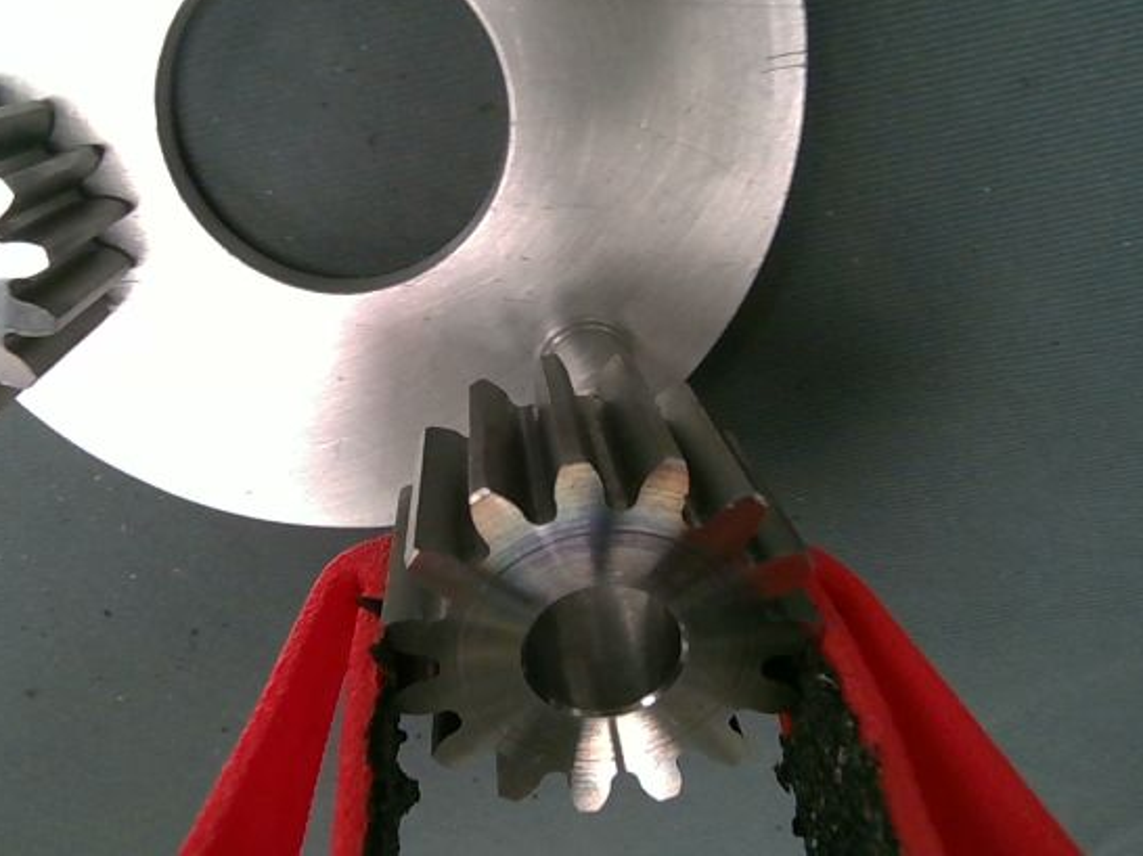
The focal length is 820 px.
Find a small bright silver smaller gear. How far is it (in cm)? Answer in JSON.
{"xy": [595, 584], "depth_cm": 7.5}
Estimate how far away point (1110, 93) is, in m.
0.131
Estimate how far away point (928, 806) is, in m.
0.064
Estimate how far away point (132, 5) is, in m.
0.109
